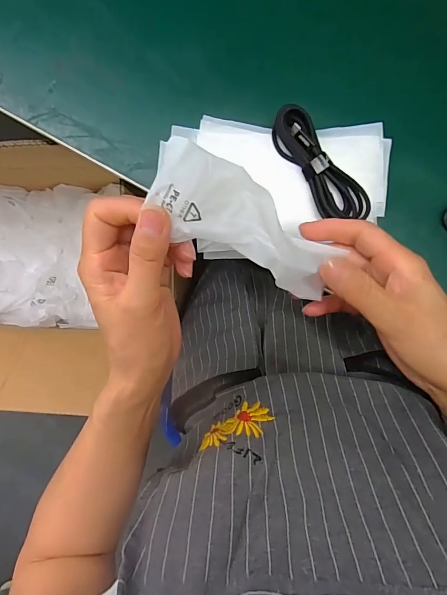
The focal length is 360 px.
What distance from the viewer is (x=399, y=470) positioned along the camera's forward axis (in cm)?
22.8

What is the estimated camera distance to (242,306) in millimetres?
429

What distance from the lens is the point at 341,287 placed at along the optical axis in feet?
0.704

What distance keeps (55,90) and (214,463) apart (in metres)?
0.359

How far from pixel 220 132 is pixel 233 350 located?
0.223 meters

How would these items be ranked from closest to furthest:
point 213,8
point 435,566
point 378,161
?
point 435,566 → point 378,161 → point 213,8

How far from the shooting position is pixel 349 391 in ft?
0.939

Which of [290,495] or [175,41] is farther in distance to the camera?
[175,41]

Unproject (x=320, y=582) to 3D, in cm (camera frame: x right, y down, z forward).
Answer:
(4.7, 13.8, 17.2)

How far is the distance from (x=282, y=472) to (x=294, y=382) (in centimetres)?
7.6

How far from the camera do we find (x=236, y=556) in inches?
7.28

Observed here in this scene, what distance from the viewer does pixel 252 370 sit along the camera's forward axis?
367mm

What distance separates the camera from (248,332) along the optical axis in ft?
1.314

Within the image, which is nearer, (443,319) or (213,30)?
(443,319)

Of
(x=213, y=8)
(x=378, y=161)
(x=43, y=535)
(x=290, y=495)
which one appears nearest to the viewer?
(x=290, y=495)

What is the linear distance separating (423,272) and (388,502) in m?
0.140

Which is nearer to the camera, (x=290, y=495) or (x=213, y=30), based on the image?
(x=290, y=495)

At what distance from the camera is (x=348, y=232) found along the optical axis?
249mm

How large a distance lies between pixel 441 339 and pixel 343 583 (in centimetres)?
13.6

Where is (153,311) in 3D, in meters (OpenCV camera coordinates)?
(-0.040, 0.008, 0.204)

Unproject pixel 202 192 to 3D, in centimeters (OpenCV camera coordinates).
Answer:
(-1.1, -5.8, 19.4)

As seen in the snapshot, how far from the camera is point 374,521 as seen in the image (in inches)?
8.05

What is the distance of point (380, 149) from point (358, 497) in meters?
0.274
